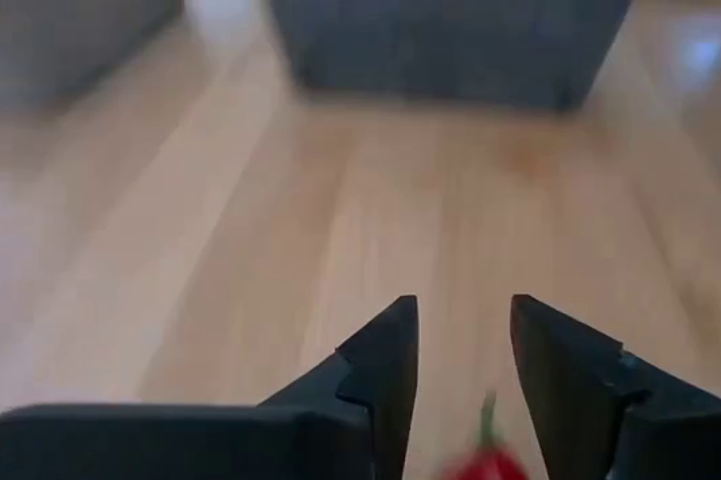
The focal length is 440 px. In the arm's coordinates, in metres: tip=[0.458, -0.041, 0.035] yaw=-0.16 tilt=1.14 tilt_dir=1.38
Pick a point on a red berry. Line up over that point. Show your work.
Red berry: pixel (487, 463)
Where the gripper would land: (449, 395)
Gap right in the picture: about 0.010 m
Gap up in the picture: about -0.020 m
Picture right, in the arm's axes = (cos(yaw), sin(yaw)) = (cos(-0.16), sin(-0.16)) = (0.987, -0.159)
Picture up, in the arm's axes = (-sin(yaw), cos(yaw)) = (0.159, 0.987)
Move = gap right * picture right + gap up * picture up = 0.010 * (0.987, -0.159) + (-0.020) * (0.159, 0.987) = (0.007, -0.021) m
Target = tip + move = (0.458, -0.041) + (0.007, -0.021) = (0.465, -0.062) m
Distance to move = sqrt(0.007^2 + (-0.021)^2) = 0.022 m
Lined up to begin with (within 0.02 m)? 0.022 >= 0.02, so no
